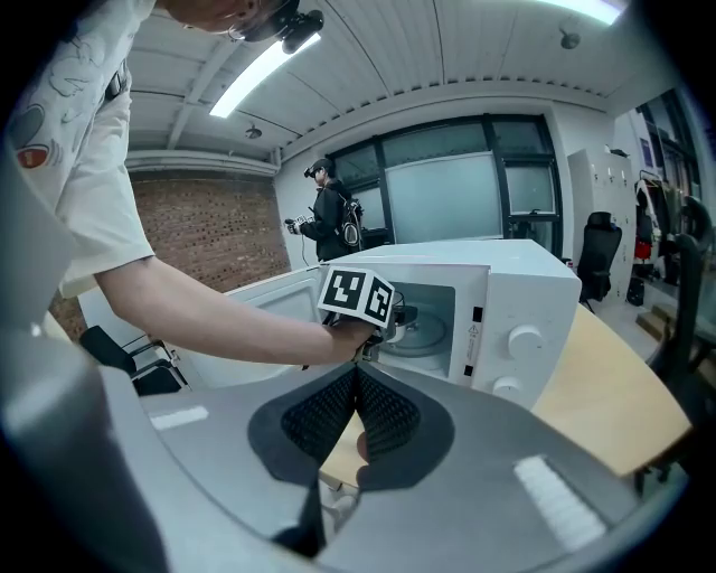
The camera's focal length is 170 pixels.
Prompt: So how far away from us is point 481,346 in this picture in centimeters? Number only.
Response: 18

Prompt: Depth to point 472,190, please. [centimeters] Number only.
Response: 191

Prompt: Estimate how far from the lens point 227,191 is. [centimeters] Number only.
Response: 214

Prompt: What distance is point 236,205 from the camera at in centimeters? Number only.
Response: 230

